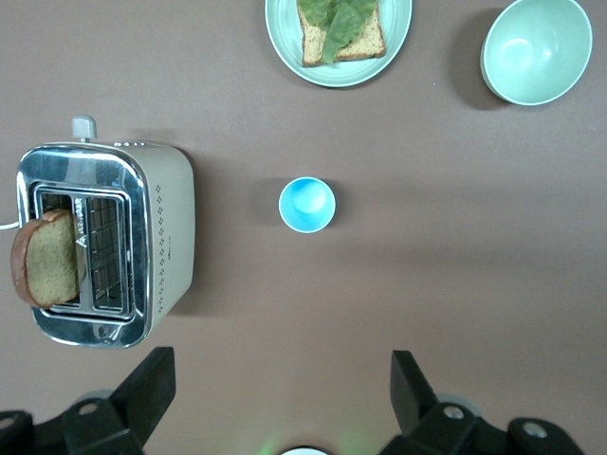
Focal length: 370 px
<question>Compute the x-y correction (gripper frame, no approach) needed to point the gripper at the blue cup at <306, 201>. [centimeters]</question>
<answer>1.0 cm to the right, then 7.3 cm up</answer>
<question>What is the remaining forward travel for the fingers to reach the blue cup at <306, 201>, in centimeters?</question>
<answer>roughly 41.5 cm</answer>
